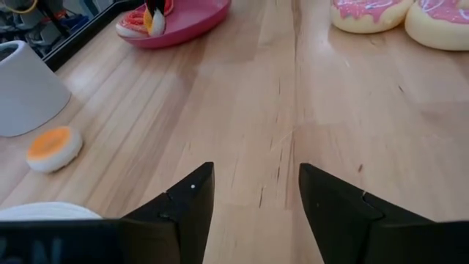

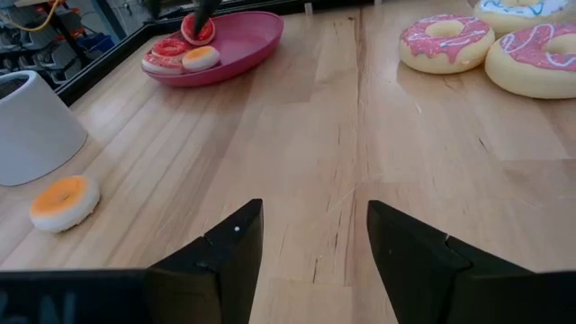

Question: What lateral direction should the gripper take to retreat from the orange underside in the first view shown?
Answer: right

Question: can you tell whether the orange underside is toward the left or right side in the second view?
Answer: left

